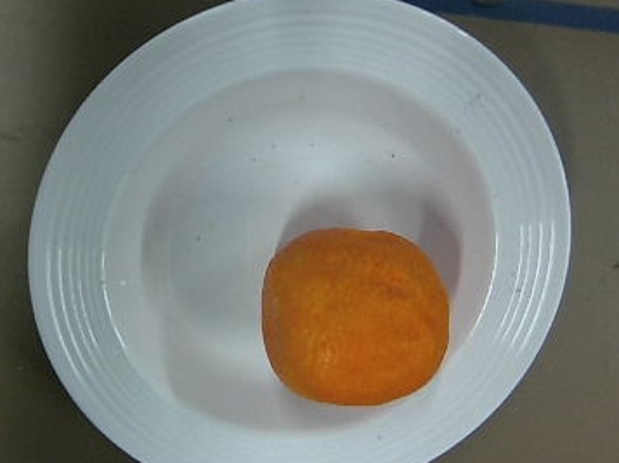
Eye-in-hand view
Q: Would a photo of the orange at [354, 299] taken from the same distance as one of the white round plate at [288, 113] show it smaller?
A: yes
Q: To photograph it on a seamless paper sweep, which of the orange at [354, 299] or the white round plate at [288, 113] would need the longer sheet?
A: the white round plate
